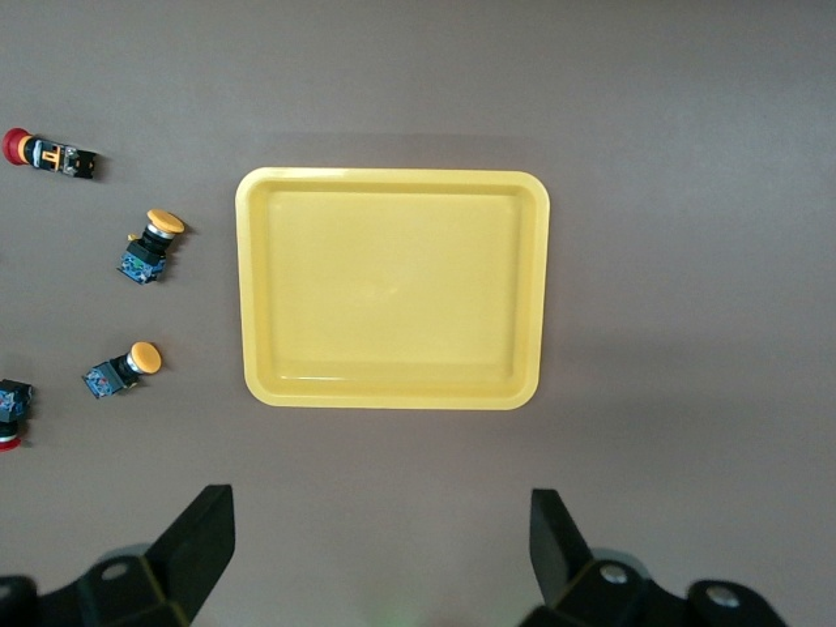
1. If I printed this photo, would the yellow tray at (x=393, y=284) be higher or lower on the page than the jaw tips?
higher
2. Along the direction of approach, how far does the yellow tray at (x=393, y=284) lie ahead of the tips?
~42.7cm
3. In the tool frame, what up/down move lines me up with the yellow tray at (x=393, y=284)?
up: 4.7cm
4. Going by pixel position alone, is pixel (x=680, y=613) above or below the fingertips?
below
